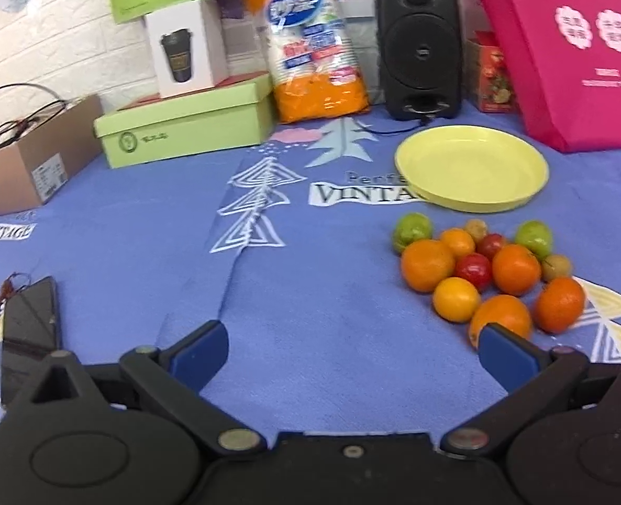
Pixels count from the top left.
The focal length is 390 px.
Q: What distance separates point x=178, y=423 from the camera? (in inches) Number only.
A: 3
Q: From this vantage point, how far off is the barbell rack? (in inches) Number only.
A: Not in the image
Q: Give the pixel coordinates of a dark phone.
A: x=31, y=326
